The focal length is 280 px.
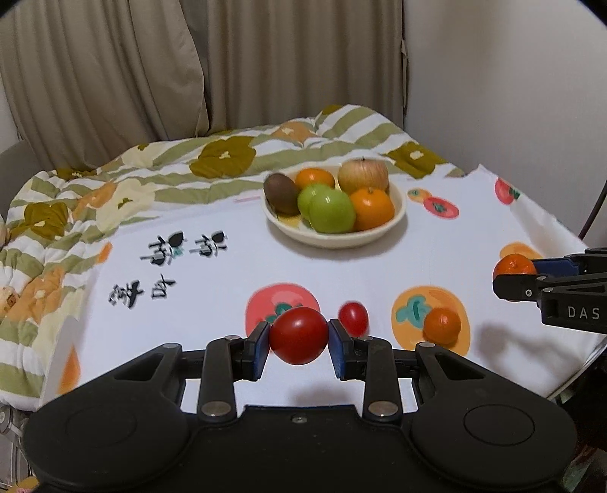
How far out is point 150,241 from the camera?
1.276 ft

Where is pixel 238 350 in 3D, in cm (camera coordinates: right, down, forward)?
(-2.5, 3.6, 11.0)

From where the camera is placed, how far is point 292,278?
1.043 feet

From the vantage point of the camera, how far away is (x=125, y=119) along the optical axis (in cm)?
107.0

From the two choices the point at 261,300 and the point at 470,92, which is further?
the point at 470,92

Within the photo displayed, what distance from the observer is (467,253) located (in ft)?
1.07

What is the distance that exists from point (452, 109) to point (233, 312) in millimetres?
1233

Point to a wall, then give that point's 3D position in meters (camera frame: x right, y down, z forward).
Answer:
(511, 94), at (0.727, -0.576, 0.624)

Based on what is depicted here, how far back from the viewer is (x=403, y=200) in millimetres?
360

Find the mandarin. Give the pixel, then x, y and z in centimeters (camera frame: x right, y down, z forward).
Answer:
[513,264], at (16.3, 0.1, 17.0)

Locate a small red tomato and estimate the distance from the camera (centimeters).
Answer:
(353, 317), 24.6 centimeters

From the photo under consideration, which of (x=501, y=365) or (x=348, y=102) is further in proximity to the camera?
(x=348, y=102)

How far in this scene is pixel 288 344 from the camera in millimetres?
137

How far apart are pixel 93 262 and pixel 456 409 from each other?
89.2cm

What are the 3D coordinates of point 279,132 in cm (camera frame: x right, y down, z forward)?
(-8.7, -56.9, 113.1)

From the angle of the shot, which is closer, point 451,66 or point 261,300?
point 261,300

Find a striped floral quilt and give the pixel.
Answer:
[113, 178]

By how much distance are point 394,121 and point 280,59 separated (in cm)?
70.2

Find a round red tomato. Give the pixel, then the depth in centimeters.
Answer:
(298, 334), 13.7 centimeters

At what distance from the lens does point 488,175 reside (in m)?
0.44

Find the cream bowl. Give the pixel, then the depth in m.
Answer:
[334, 238], 0.309 m

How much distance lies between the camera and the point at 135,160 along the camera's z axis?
1.11m

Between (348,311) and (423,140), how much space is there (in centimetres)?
136.0
